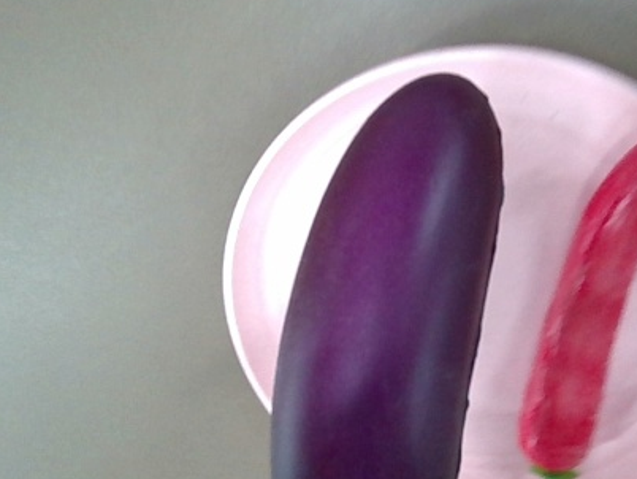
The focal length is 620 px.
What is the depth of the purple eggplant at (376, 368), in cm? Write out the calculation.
Actual span ≈ 3.4 cm
Opposite edges: (280, 353), (468, 383)
Span in the image = √((468 − 280)² + (383 − 353)²) = 190 px
Depth = focal length × actual span ÷ span in the image = 620 × 3.4 ÷ 190 = 11.1 cm
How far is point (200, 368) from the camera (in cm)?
28.5
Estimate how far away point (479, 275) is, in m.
0.11
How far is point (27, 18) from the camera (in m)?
0.23
